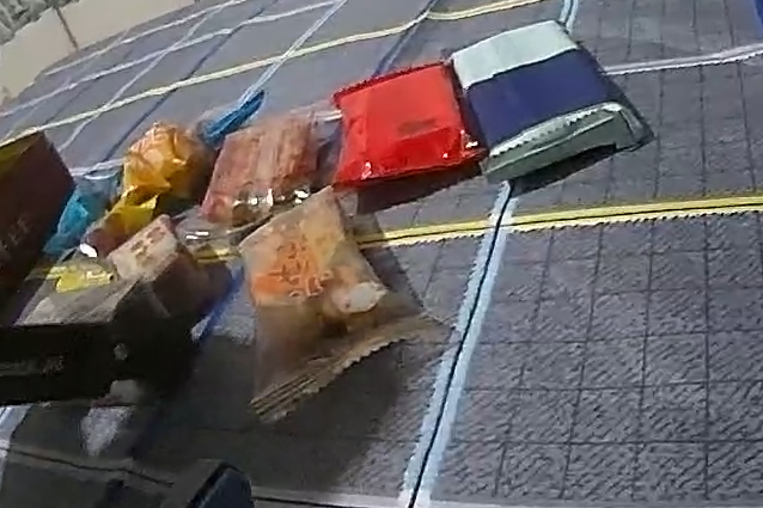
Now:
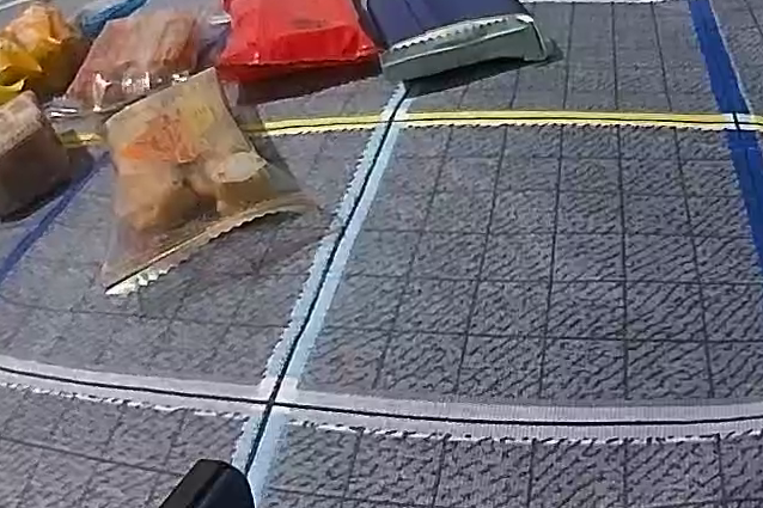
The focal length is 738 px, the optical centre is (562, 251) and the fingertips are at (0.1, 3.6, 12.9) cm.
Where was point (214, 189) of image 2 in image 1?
[342, 317]
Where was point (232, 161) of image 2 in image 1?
[356, 291]
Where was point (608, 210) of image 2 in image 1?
[694, 308]
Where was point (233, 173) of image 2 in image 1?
[358, 303]
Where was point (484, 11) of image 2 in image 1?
[575, 102]
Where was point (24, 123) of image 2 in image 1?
[163, 254]
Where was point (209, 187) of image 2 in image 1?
[338, 315]
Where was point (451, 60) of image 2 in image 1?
[548, 157]
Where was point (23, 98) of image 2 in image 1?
[158, 224]
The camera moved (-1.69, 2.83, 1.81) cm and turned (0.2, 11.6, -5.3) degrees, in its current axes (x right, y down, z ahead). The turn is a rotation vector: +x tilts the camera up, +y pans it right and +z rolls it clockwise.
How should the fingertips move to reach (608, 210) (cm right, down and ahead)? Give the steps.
Match in image 1: (694, 308)
Lens distortion: small
With the camera's turn undone = (694, 308) rotated by (-0.2, -11.6, 5.3) degrees = (538, 315)
Parallax in y = 315 - 210 = 105 px
Pixels from centre = 315 - 251 = 64 px
Depth = (focal length × move down - pixels from centre × move ahead) / parallax = (738 × 2.83 - 64 × 1.81) / 105 = (2088.54 - 115.84) / 105 = 1972.7 / 105 = 18.8 cm
Right of the camera = (x - centre x) × depth / focal length = (608 - 562) × 18.8 / 738 = 1.2 cm
Down from the camera = (y - centre y) × depth / focal length = (210 - 251) × 18.8 / 738 = -1.0 cm
Offset = (right, down, depth) - fingertips = (1.2, -1.0, 18.8) - (0.1, 3.6, 12.9) = (1.1, -4.6, 5.9) cm
Would closing now pinch that exact spot? no
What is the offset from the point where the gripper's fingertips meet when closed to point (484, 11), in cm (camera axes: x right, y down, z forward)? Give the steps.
Match in image 1: (575, 102)
Lens distortion: too large to triangulate
Depth by eye ≈ 25.1 cm
Right of the camera ≈ -2.7 cm
Down from the camera ≈ -8.5 cm
Offset = (right, down, depth) - fingertips = (-2.7, -8.5, 25.1) - (0.1, 3.6, 12.9) = (-2.8, -12.1, 12.2) cm
Would closing now pinch that exact spot? no
